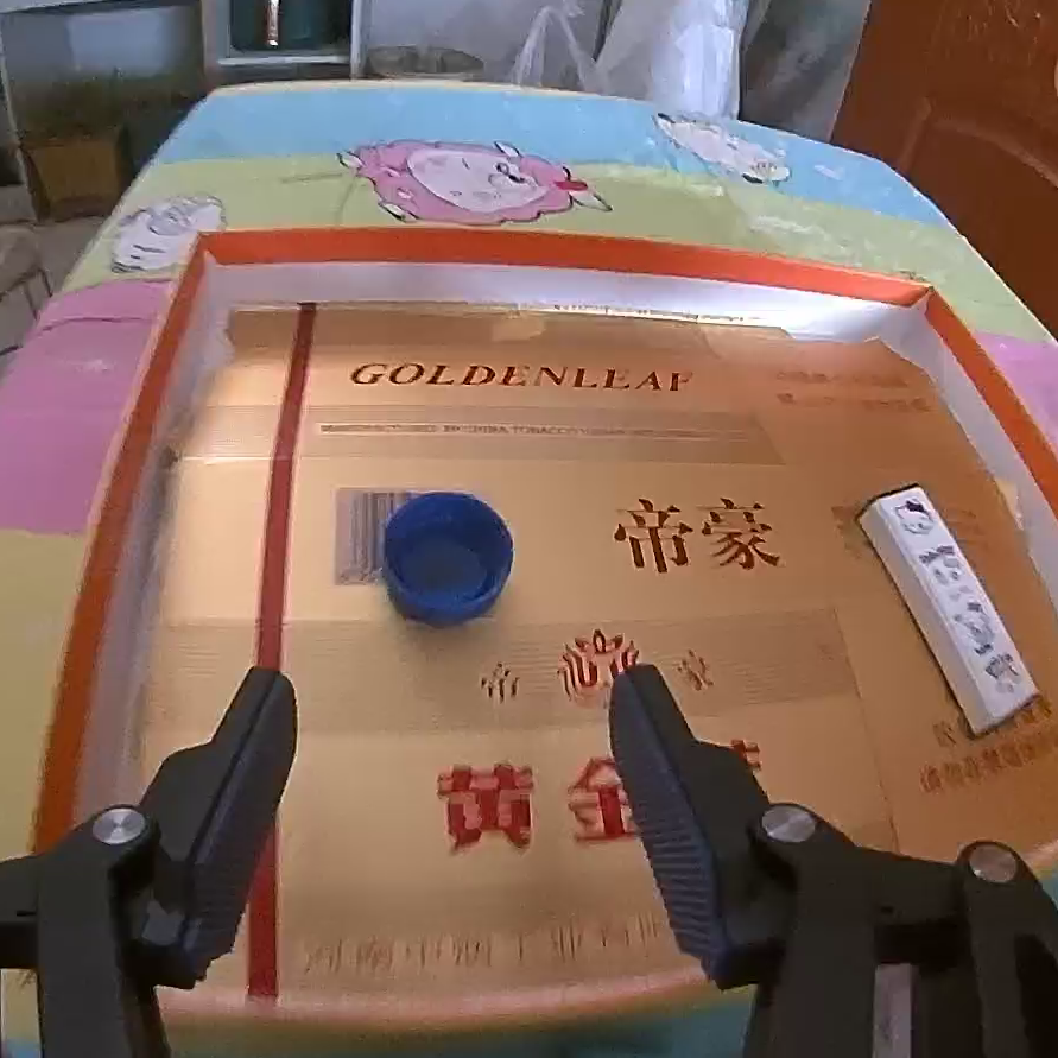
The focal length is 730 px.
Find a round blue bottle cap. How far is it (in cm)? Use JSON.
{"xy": [447, 556], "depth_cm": 17.3}
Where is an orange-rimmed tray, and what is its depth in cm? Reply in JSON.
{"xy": [84, 568], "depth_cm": 14.0}
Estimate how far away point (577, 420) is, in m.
0.22
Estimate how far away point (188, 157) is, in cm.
35.5
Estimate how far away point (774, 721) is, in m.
0.16
